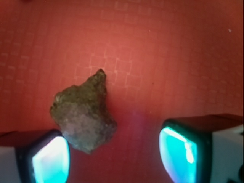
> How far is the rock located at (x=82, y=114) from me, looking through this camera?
5.5 centimeters
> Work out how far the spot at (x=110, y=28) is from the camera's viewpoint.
8.3 centimeters
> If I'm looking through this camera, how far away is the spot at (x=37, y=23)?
8.0 centimeters
